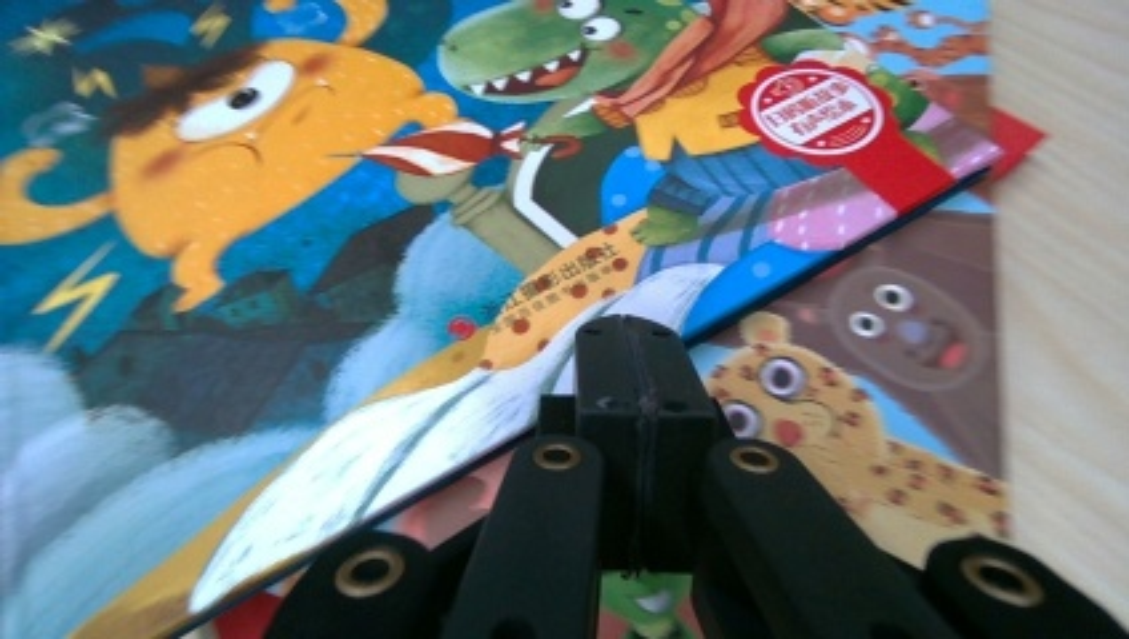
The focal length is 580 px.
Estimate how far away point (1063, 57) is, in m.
0.195
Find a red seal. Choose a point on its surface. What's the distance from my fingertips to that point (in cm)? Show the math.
Where the fingertips would meet: at (609, 353), depth ≈ 11.2 cm
Red seal: at (816, 113), depth ≈ 14.7 cm
Forward = object depth - fingertip depth = 14.7 - 11.2 = 3.5 cm
Right of the fingertips ≈ 5.6 cm
Down from the fingertips ≈ -5.9 cm
Total distance = √(forward² + right² + down²) = √(3.5² + 5.6² + (-5.9)²) = 8.9 cm
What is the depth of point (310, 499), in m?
0.092
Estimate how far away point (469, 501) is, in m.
0.092
